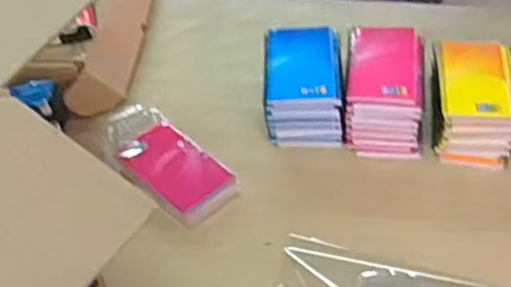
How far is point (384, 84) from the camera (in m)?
0.81
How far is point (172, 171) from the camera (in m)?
0.79
